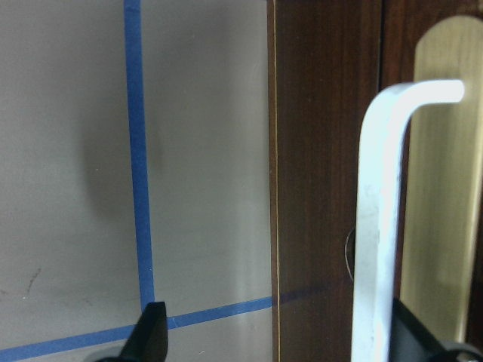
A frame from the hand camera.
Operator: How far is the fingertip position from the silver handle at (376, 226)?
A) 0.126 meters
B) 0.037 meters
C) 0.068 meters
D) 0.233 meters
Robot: C)
